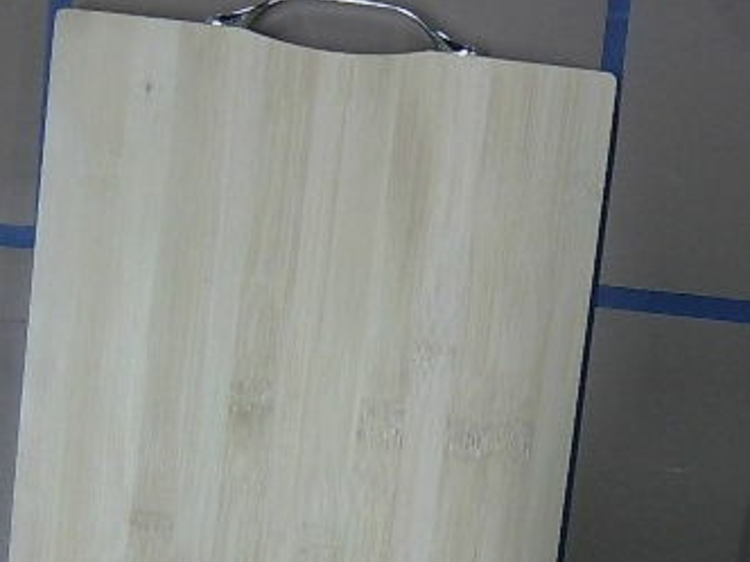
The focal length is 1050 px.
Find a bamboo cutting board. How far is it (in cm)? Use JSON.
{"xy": [312, 258], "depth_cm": 45.4}
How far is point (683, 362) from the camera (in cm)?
46.9
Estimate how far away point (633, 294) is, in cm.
46.6
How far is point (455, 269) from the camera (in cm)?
45.3
